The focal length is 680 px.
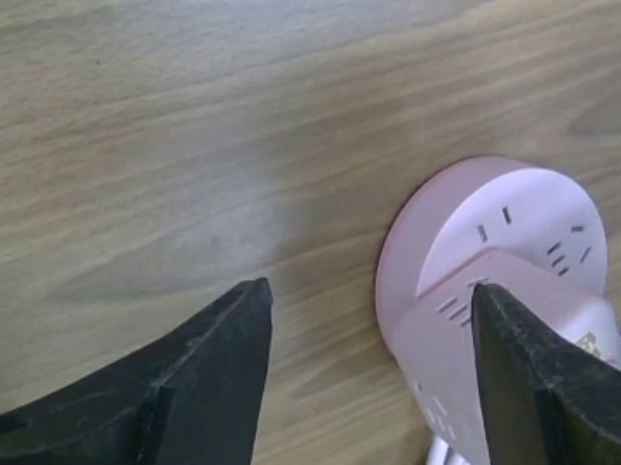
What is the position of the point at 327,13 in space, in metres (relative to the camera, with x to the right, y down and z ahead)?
(0.006, -0.075, 0.233)

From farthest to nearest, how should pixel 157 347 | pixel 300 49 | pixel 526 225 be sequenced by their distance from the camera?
1. pixel 526 225
2. pixel 300 49
3. pixel 157 347

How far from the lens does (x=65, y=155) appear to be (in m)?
0.21

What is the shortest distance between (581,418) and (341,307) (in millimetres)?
193

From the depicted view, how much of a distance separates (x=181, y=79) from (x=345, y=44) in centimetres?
5.9

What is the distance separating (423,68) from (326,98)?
0.04 meters

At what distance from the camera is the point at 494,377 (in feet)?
0.37

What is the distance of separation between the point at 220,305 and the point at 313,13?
134mm

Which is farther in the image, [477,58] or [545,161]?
[545,161]

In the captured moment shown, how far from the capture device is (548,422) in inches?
2.99

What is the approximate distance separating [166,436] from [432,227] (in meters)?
0.18

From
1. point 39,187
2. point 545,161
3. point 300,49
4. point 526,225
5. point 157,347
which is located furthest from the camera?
point 545,161

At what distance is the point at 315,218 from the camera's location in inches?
9.84

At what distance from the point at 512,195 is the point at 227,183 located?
0.11m

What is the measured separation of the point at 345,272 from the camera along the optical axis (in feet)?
0.85

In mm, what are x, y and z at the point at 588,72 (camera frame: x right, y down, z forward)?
(124, -72, 289)

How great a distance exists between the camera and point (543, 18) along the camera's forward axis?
0.27 metres

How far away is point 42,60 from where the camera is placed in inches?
7.95

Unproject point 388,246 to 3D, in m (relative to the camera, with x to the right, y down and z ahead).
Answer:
(0.031, 0.005, 0.263)

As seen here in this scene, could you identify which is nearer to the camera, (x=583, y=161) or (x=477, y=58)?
(x=477, y=58)

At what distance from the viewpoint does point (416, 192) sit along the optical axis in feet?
0.87

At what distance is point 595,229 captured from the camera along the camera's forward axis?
0.899 ft

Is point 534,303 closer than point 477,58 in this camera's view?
Yes
